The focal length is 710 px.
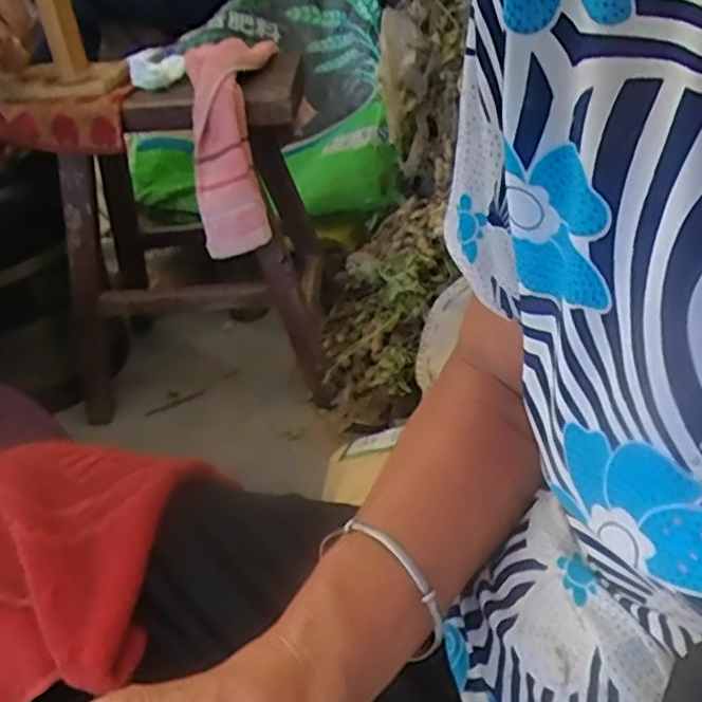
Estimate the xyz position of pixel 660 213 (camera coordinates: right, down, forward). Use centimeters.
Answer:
(8.9, -4.0, 20.4)

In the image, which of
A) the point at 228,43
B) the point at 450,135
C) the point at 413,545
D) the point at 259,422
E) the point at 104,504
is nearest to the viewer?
the point at 413,545

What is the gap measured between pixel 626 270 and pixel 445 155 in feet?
3.035

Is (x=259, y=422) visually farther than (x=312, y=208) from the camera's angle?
No

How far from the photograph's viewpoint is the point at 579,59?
0.698 ft

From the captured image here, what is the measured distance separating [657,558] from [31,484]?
14.60 inches

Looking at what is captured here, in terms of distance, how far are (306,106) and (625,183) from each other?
2.488 feet

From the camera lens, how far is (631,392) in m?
0.224

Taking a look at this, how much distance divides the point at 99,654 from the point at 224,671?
0.602 ft

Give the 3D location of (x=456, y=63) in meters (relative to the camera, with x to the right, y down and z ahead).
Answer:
(0.144, -0.392, 0.964)

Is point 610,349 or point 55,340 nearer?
point 610,349

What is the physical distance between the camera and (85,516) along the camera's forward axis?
42.9 cm

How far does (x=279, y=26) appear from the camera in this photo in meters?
1.375

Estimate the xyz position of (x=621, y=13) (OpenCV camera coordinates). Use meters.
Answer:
(0.075, -0.094, 0.196)

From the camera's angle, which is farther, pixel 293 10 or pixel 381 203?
pixel 293 10

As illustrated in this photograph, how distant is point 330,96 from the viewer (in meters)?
1.290

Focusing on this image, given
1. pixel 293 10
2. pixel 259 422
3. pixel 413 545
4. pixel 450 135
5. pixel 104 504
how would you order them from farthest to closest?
pixel 293 10
pixel 450 135
pixel 259 422
pixel 104 504
pixel 413 545

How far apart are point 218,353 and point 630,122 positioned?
95.3 centimetres

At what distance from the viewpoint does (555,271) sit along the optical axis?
9.81 inches

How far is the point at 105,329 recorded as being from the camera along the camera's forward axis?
1009mm

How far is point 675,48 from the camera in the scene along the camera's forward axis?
18.6cm

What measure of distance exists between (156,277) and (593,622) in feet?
3.466

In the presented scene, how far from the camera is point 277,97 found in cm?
77.8
